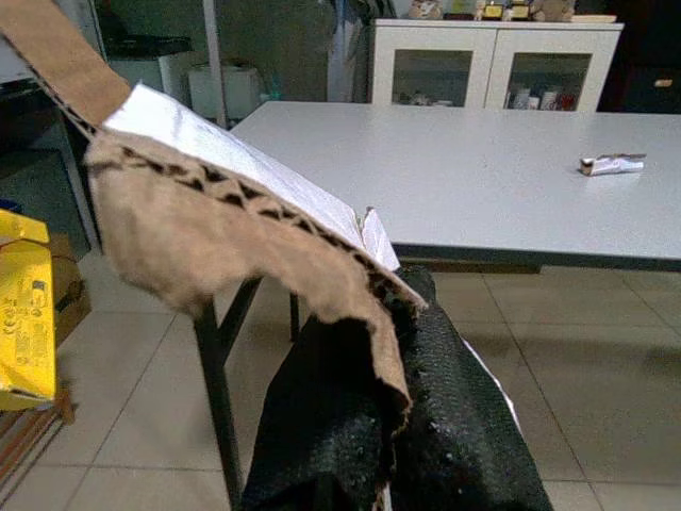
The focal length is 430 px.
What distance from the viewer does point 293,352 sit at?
0.241 ft

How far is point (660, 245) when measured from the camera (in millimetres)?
429

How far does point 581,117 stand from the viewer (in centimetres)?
93.9

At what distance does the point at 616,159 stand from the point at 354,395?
26.76 inches

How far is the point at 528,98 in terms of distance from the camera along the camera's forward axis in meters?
1.373

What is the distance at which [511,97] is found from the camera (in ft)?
4.581

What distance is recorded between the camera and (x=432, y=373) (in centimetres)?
6.2

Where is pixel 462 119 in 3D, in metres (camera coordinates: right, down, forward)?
(0.258, -0.280, 0.915)

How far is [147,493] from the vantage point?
0.893m

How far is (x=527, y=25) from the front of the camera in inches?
48.06

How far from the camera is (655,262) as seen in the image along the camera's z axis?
41.2cm

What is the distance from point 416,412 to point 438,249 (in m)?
0.383

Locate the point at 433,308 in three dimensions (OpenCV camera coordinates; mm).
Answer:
(16, 10, 73)

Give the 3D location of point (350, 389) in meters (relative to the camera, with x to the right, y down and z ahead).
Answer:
(0.001, 0.020, 0.061)

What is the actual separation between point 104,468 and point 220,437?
47.0 cm
